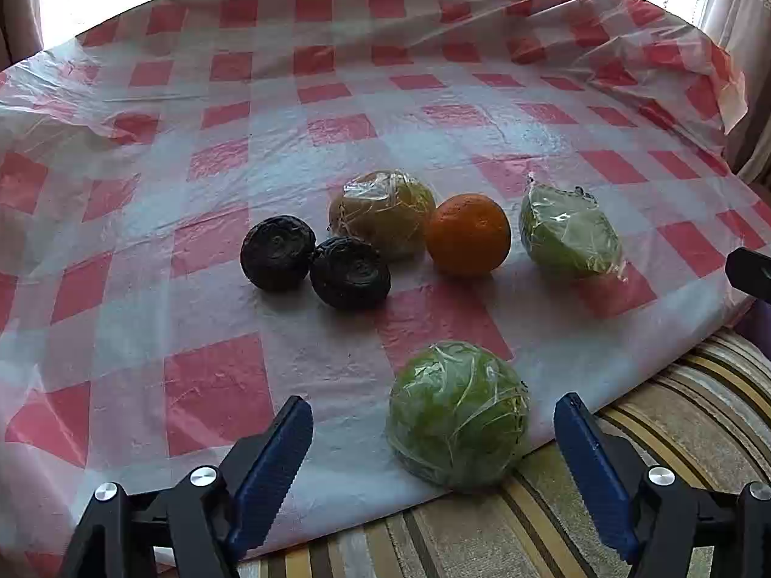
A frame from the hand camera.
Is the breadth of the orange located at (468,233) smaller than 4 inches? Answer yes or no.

yes

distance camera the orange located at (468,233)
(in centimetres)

The estimated depth of the orange located at (468,233) from the camera is 18.0 centimetres.

